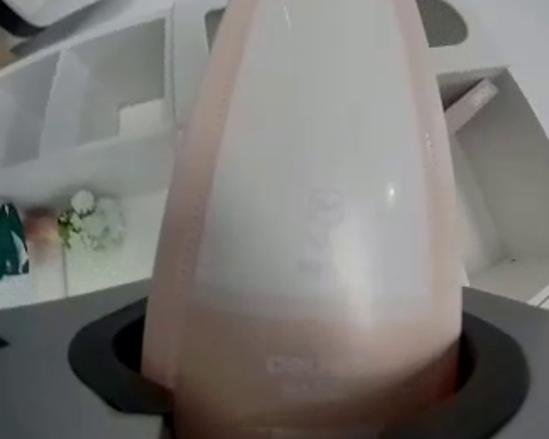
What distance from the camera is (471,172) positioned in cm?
51.1

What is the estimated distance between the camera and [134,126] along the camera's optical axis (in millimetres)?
576

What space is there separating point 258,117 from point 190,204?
3.8 centimetres

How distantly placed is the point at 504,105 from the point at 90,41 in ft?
2.753

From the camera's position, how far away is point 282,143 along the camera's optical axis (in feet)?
0.277

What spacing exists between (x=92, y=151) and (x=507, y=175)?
76.3cm

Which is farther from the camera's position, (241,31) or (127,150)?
(127,150)

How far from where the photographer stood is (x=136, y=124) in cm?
57.6

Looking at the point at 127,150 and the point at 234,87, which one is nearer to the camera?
the point at 234,87

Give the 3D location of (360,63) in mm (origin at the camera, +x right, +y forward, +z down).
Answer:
(33, 82, -58)

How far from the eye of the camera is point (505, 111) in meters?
0.359

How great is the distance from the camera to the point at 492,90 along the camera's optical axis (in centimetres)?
33.5

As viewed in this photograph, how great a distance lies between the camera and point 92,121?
464mm

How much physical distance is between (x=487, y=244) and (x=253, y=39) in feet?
2.130

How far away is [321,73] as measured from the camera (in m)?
0.084

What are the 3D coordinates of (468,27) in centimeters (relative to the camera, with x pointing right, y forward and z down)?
(37.6, 32.0, -34.8)

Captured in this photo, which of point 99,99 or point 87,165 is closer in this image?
point 87,165
